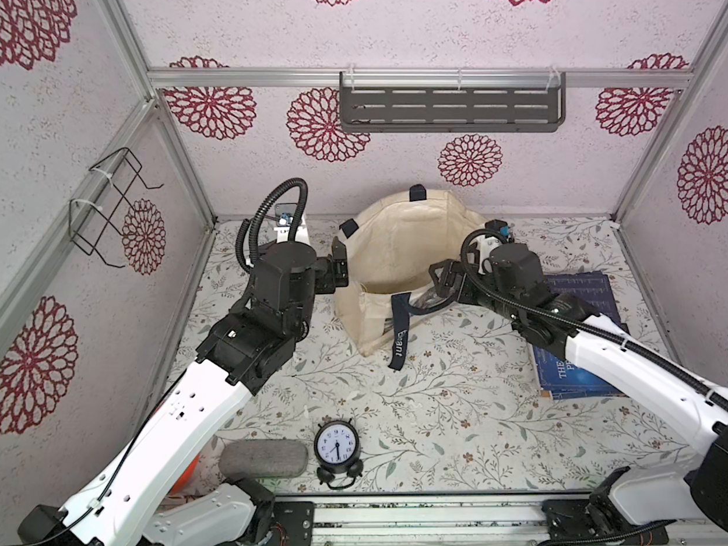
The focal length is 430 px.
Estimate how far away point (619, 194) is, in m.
1.23
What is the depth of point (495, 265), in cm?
61.5
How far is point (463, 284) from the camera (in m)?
0.70
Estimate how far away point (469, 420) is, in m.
0.88
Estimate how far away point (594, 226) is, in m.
1.22
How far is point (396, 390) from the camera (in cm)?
91.4
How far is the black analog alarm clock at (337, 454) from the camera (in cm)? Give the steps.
True span ≈ 7.7 cm
Edge pixels: (316, 456), (358, 452)
Span in pixels = sqrt((358 - 316)^2 + (456 - 452)^2) = 42 px
Depth = focal length * true span / span in pixels = 430 * 7.7 / 42 = 78.8 cm
